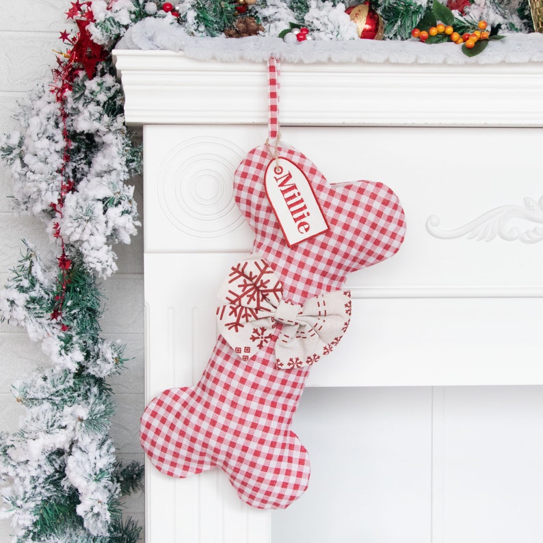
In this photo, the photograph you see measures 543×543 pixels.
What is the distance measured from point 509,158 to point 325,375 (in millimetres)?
451

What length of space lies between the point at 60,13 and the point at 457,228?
2.69ft

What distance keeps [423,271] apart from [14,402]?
2.66 feet

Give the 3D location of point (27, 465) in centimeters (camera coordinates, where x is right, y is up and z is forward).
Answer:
(-39, -31, 86)

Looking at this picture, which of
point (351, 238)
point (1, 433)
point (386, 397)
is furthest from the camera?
point (386, 397)

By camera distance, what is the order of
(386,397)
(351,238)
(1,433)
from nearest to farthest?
(351,238), (1,433), (386,397)

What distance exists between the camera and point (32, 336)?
0.87 metres

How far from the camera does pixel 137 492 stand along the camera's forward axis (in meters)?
1.06

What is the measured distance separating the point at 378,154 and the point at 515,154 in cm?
22

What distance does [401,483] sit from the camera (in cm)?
110

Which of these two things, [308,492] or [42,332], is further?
[308,492]

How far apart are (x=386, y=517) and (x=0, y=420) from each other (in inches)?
31.4

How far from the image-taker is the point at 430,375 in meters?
0.86

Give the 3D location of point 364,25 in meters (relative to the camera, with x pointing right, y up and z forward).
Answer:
(0.14, 0.38, 0.83)

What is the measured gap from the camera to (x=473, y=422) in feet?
3.64

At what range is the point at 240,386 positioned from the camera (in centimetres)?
77

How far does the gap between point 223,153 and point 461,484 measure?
83 cm

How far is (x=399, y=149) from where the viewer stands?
2.75ft

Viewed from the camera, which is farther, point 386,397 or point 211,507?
point 386,397

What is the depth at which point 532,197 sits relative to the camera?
2.81 ft

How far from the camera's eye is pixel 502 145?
2.79 feet

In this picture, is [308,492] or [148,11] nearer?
[148,11]

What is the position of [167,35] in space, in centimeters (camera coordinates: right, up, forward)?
(-15, 34, 77)
